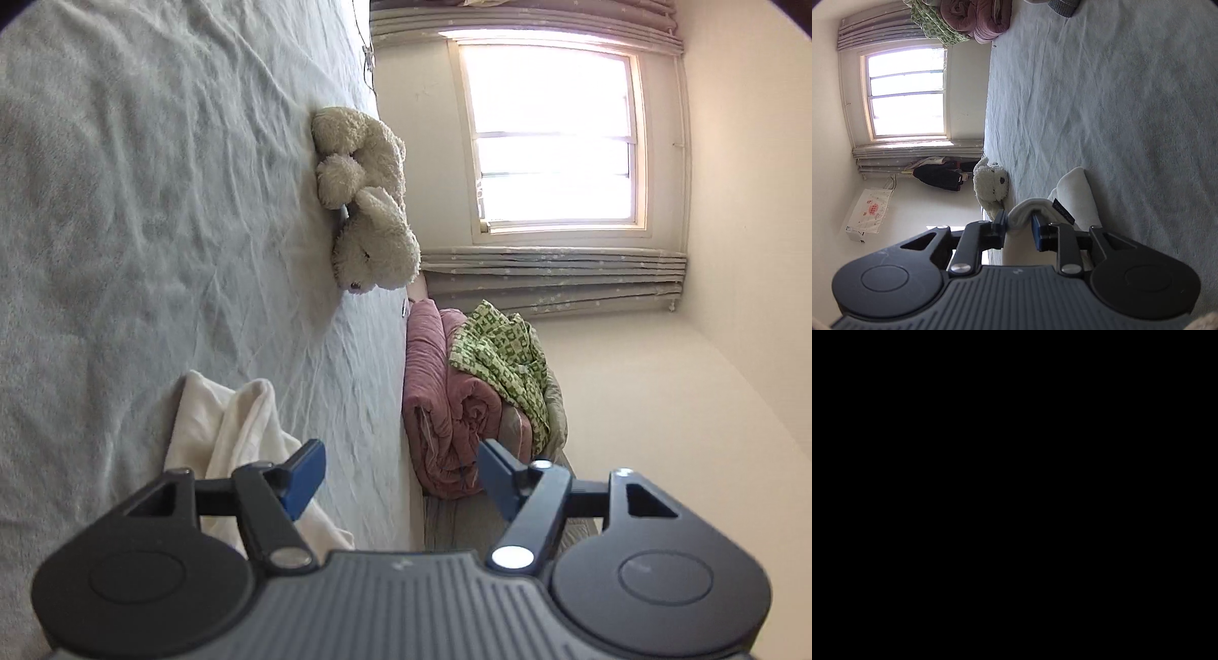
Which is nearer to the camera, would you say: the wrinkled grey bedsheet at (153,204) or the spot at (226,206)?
The wrinkled grey bedsheet at (153,204).
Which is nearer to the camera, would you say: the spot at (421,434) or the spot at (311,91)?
The spot at (311,91).
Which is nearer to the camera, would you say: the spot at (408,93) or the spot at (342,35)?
The spot at (342,35).
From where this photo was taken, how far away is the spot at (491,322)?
52.4 in.
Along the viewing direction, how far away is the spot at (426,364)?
46.2 in.
